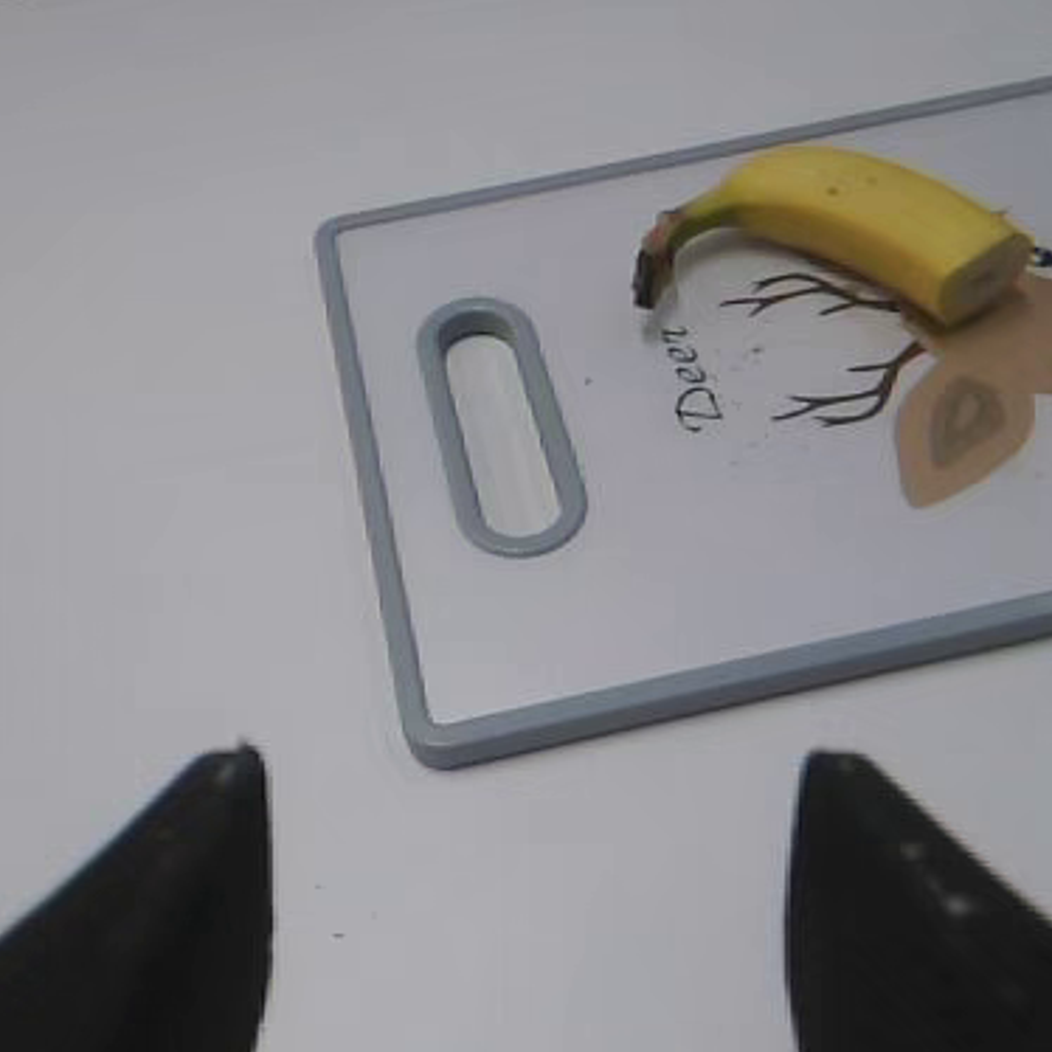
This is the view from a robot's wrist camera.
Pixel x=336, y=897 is 0.0 in above the work surface.
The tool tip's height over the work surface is 8.7 in.
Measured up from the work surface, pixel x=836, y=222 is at 1.0 in.
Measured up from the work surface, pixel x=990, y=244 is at 1.5 in.
